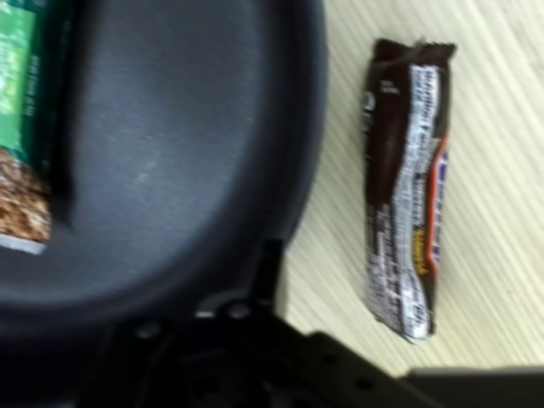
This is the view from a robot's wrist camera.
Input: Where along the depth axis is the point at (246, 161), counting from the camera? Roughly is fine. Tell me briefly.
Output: That's 22 centimeters.
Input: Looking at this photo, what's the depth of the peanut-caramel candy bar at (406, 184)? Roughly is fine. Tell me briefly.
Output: 20 centimeters, roughly.
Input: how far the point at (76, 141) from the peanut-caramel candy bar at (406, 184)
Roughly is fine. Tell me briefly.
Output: Roughly 14 centimeters in a straight line.
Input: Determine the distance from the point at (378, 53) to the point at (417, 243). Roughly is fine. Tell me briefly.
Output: Looks like 8 centimeters.
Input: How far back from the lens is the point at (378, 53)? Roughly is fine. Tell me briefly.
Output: I'd say 20 centimeters.
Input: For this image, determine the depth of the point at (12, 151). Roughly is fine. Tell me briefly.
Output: Maybe 21 centimeters.
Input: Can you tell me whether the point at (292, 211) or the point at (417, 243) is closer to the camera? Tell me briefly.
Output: The point at (292, 211), I think.
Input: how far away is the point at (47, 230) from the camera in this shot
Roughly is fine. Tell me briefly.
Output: Roughly 23 centimeters.
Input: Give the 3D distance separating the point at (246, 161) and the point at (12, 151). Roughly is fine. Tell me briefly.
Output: They're about 9 centimeters apart.
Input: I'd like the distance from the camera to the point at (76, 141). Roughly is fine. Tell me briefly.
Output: About 23 centimeters from the camera.
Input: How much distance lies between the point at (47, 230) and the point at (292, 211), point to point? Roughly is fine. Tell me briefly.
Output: That's roughly 12 centimeters.
